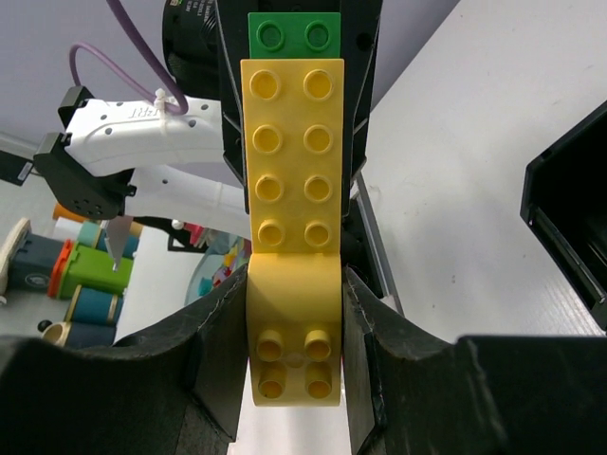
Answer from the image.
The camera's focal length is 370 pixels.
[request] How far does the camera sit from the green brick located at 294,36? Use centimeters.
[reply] 12.1 cm, roughly.
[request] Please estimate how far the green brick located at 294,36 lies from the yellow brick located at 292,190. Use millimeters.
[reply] I get 50 mm.
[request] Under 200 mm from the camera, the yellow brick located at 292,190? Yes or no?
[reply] Yes.
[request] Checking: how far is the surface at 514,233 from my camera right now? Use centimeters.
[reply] Roughly 37.5 cm.
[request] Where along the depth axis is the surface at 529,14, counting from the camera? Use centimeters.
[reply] It's about 44.4 cm away.
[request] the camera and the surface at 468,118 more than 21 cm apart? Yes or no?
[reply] Yes.
